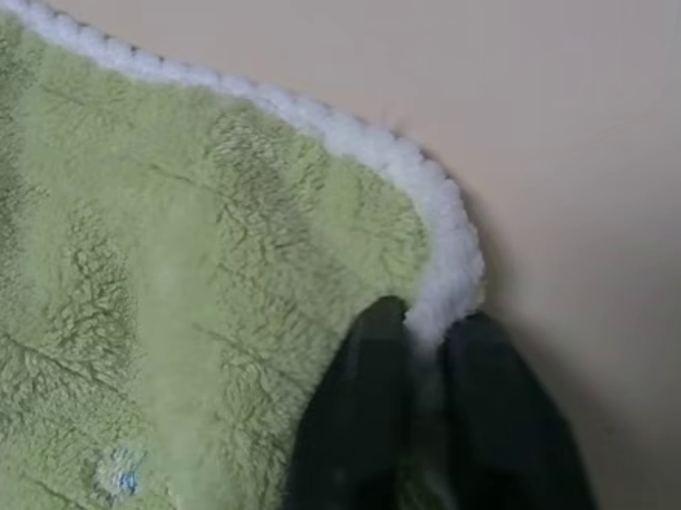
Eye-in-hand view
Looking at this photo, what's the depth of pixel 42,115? 15.6 cm
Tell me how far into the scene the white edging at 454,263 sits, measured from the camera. 11.6 cm
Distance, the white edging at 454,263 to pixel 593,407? 4.3 cm
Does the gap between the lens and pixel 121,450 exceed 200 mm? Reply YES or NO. NO
